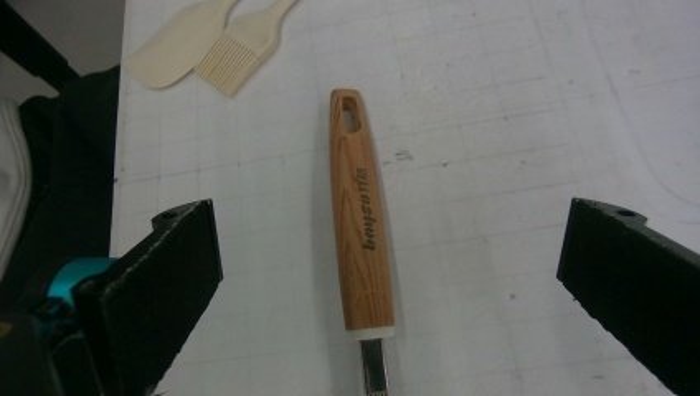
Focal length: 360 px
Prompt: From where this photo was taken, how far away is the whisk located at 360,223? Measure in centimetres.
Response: 15.7 cm

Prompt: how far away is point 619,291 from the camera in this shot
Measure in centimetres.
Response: 7.4 cm

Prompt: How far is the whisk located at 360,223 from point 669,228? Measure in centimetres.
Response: 14.0 cm

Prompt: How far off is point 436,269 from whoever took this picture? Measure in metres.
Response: 0.168 m

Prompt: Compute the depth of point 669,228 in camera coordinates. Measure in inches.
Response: 6.3 in

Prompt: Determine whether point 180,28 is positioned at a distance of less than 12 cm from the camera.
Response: no

